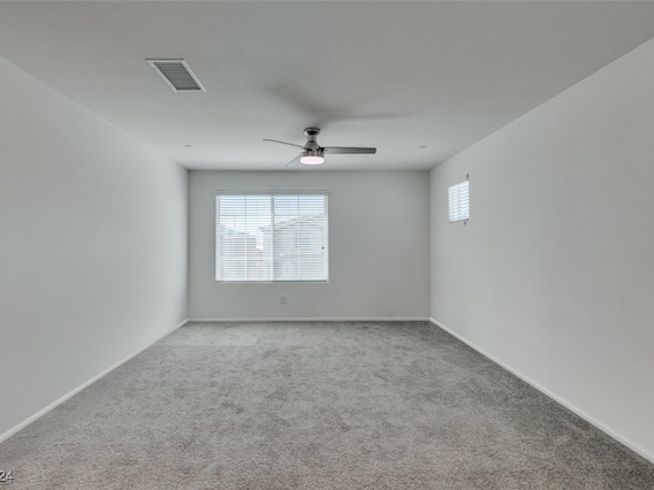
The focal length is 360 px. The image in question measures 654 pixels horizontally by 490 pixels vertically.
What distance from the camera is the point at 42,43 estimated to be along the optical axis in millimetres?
2102

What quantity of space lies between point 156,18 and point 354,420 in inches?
110

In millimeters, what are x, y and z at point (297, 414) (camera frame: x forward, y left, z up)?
(2721, 223, -1281)

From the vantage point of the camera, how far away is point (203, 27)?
6.41 ft

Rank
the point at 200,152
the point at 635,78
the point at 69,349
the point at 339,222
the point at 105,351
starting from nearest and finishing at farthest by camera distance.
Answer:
the point at 635,78
the point at 69,349
the point at 105,351
the point at 200,152
the point at 339,222

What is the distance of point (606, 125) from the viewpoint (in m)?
2.51

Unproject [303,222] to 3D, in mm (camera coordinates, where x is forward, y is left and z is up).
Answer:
(6030, 398, 373)

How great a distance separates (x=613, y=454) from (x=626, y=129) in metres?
2.01

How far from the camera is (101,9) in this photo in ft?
5.88

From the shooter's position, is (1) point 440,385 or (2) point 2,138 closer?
(2) point 2,138

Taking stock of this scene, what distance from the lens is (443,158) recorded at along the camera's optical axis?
521cm

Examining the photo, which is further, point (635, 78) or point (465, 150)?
point (465, 150)

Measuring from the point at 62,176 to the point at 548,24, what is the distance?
3.53 metres

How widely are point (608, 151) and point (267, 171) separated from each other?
4.52m

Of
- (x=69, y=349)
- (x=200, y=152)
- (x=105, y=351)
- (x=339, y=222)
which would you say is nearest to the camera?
(x=69, y=349)

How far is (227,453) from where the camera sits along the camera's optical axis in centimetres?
221

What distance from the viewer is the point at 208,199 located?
232 inches

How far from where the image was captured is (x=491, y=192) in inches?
161

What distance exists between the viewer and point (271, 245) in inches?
236

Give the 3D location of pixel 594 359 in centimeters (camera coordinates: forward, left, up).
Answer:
(260, -188, -81)

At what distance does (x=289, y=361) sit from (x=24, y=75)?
11.0ft

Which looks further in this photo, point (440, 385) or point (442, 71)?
point (440, 385)

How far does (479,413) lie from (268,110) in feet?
9.87
